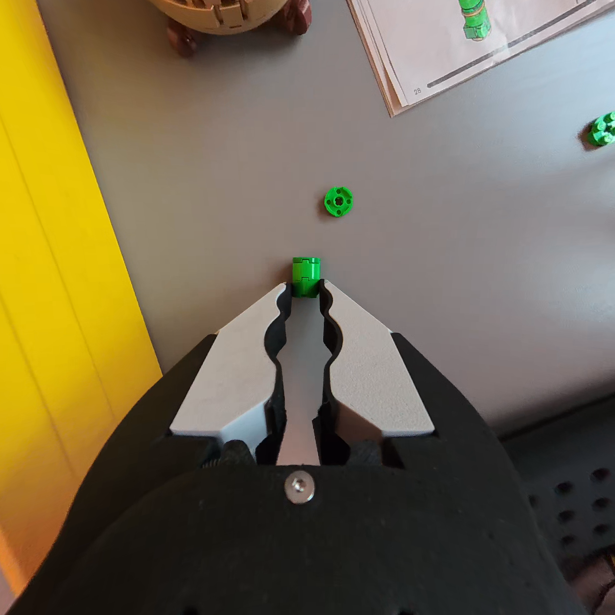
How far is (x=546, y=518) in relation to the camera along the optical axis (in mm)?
156

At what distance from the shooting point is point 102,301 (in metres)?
0.125

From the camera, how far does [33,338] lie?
3.42 inches

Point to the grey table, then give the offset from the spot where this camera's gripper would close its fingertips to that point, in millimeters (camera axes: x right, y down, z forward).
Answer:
(199,166), offset (-61, -66, -6)

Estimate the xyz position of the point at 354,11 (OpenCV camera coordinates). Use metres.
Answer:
(0.024, -0.155, 0.135)

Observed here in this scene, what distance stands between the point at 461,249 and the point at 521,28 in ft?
0.378

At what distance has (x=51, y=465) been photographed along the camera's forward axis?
83 millimetres

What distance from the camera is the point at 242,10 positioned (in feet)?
0.335

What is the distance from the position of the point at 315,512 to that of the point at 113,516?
0.039 meters

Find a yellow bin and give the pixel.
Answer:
(43, 266)

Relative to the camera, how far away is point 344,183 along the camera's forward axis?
0.486 ft

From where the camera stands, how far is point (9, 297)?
8.2cm

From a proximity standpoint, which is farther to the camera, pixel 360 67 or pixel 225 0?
pixel 360 67

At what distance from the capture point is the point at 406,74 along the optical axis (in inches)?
5.47

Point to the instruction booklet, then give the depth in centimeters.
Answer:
(466, 50), 13.7 centimeters

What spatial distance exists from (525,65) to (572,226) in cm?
9.2

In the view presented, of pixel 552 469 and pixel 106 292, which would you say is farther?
pixel 552 469

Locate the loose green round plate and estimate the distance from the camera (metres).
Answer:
(338, 201), 0.148 metres

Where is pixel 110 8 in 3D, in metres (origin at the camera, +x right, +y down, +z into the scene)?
(-0.102, -0.156, 0.134)

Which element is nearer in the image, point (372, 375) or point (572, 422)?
point (372, 375)

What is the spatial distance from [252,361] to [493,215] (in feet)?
0.525
